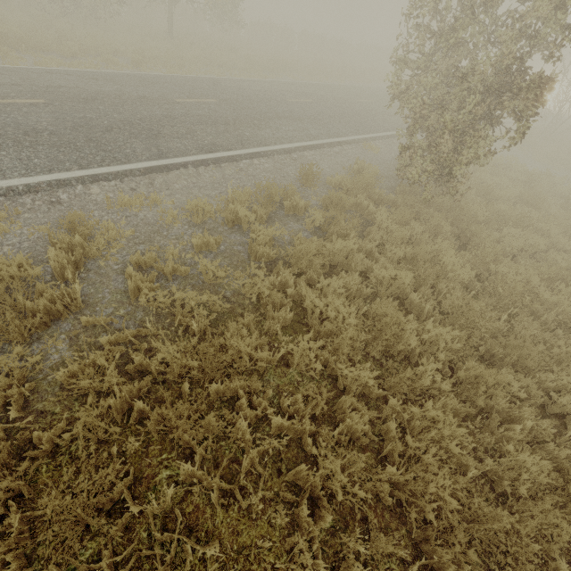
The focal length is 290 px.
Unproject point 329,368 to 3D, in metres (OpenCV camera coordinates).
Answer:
(0.59, 1.12, 3.83)

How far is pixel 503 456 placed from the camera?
136 inches

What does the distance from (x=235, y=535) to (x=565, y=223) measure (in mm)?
11425

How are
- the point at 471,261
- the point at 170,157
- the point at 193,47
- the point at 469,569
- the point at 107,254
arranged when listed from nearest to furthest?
the point at 469,569 < the point at 107,254 < the point at 471,261 < the point at 170,157 < the point at 193,47

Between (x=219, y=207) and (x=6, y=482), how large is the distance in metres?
4.76

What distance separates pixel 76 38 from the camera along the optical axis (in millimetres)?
13414

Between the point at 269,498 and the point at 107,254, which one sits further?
the point at 107,254

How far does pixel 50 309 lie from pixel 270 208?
12.5 feet

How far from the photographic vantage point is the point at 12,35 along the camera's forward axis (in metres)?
10.5

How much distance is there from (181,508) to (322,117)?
12591 millimetres

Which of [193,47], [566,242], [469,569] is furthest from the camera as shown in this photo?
[193,47]

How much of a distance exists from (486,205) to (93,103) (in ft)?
35.5

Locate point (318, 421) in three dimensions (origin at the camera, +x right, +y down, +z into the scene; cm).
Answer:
(40, 163, 342)

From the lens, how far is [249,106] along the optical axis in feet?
33.8

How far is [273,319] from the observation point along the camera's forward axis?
13.7 ft

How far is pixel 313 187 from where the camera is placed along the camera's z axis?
24.1 feet

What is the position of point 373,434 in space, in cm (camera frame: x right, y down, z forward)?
(106, 179, 345)

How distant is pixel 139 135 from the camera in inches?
275

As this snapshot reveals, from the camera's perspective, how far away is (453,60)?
7.43 meters

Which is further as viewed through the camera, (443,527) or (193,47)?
(193,47)

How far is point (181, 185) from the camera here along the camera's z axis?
6191mm

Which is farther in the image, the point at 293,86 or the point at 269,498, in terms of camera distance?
the point at 293,86

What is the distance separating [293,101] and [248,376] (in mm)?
12330
